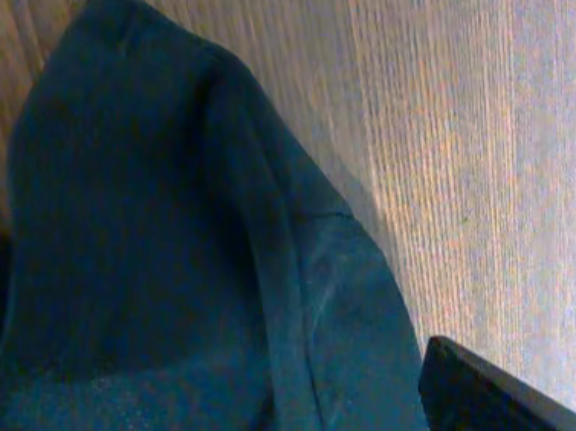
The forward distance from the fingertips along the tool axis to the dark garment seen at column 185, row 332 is 18 millimetres.
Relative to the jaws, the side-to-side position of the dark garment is 6 millimetres left.
